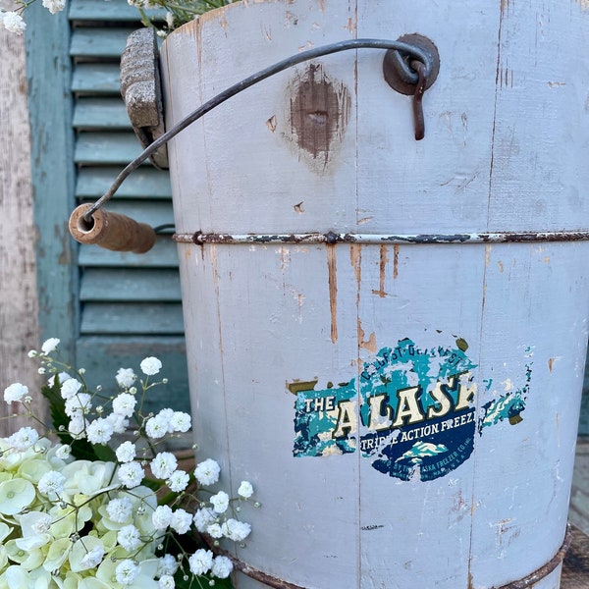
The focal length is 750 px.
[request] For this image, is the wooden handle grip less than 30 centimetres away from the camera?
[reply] No.
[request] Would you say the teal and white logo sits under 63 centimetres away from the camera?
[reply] Yes.
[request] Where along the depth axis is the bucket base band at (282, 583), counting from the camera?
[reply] 47.0 centimetres.
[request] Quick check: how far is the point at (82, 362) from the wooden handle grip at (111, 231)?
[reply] 27.3 centimetres.
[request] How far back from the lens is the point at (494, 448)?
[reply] 45.3 centimetres.
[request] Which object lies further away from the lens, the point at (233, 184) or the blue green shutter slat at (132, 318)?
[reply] The blue green shutter slat at (132, 318).
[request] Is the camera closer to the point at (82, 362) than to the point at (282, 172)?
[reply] No.
